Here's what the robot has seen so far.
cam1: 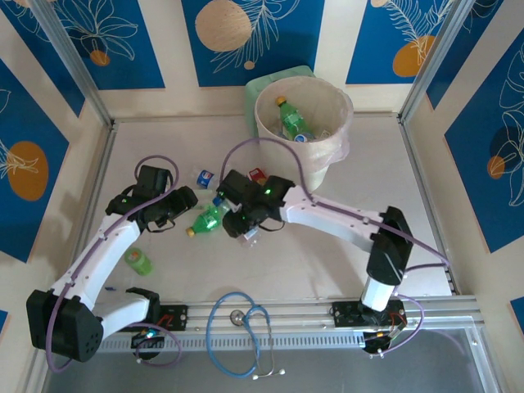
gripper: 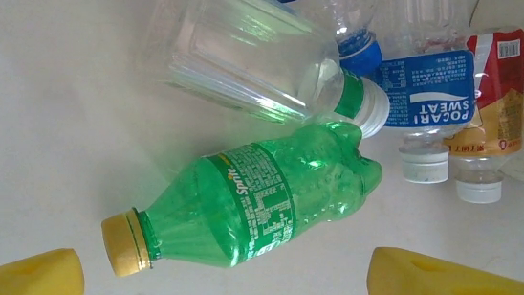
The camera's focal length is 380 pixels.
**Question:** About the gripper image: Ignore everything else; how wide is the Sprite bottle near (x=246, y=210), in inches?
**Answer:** 2.2

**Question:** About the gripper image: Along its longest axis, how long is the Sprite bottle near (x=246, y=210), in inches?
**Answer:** 6.0

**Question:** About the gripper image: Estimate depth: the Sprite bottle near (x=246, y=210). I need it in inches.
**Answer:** 7.1

